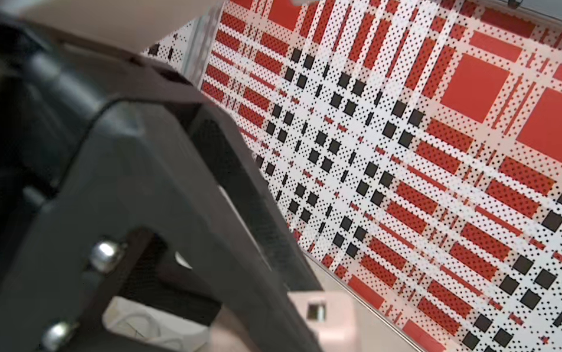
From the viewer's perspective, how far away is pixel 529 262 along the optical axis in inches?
20.75

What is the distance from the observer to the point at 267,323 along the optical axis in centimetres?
8.6

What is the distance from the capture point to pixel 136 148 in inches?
2.87

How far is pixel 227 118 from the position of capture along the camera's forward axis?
5.35 inches

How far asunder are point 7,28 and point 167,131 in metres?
0.032

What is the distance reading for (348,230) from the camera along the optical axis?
0.696m

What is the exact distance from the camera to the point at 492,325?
55.8cm

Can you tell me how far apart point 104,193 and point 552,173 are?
580 millimetres

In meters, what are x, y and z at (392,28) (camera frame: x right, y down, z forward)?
(0.176, -0.213, 0.626)

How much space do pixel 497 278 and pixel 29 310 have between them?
0.606 m

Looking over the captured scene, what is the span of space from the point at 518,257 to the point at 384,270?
0.202 metres

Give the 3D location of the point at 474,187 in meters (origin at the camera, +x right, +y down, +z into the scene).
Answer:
(0.282, 0.017, 0.567)

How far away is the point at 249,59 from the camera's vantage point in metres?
0.804

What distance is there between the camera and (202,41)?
85.0cm

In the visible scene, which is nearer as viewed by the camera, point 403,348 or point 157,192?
point 157,192

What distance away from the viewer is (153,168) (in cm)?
7.4

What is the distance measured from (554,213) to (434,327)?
235mm

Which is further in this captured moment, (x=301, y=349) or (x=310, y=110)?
(x=310, y=110)

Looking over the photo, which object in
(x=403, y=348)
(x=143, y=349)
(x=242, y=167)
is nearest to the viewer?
(x=143, y=349)

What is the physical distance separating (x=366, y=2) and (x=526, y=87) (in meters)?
0.272

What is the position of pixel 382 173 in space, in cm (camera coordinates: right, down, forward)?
(17.0, -0.2, 65.2)

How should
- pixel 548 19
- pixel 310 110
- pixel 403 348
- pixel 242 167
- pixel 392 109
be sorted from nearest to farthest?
pixel 242 167 < pixel 548 19 < pixel 403 348 < pixel 392 109 < pixel 310 110
